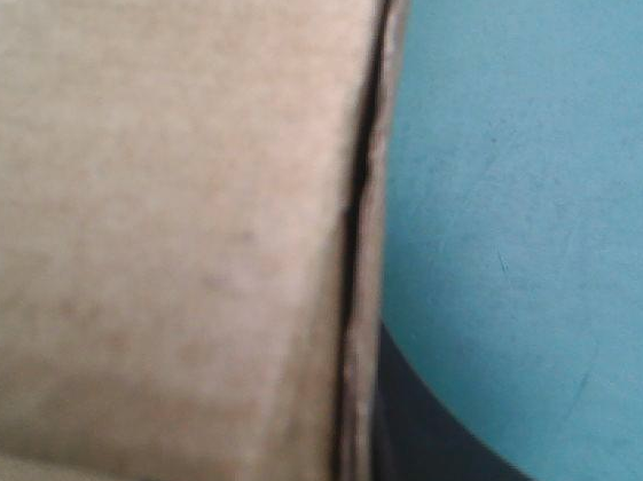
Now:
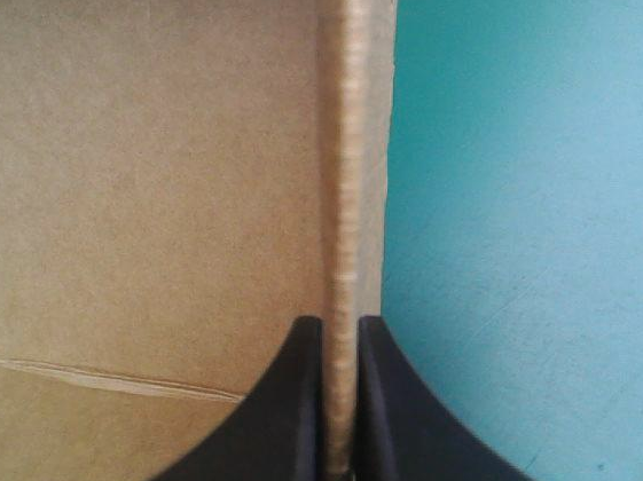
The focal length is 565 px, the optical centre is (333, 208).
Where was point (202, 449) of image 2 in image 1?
on the gripper
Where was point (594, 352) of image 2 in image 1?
[615, 199]
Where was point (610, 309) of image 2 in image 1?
[624, 129]
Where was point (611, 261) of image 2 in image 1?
[608, 55]
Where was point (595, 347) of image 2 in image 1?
[615, 191]
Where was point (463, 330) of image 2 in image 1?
[414, 221]
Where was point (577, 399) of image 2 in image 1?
[607, 276]
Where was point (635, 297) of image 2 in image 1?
out of view
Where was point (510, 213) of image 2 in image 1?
[442, 22]
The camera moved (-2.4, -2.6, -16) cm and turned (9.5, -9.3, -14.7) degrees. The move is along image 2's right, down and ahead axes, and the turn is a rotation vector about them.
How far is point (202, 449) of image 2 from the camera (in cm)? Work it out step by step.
Match in image 1: it moves with the camera, so can't triangulate
Estimated depth ≈ 7.0 cm
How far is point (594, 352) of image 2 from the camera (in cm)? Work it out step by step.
Match in image 1: (615, 199)
Lens distortion: small
With the camera's turn undone = (615, 199) rotated by (-9.5, 9.3, 14.7) degrees = (728, 391)
Shift in x = 728 − 594 = 134 px
Pixels from centre = 728 − 333 = 395 px
Depth = (focal length × move right − pixels from centre × move ahead) / shift = (565 × (-2.4) − 395 × (-16)) / 134 = (-1356 − (-6320)) / 134 = 4964 / 134 = 37.0 cm
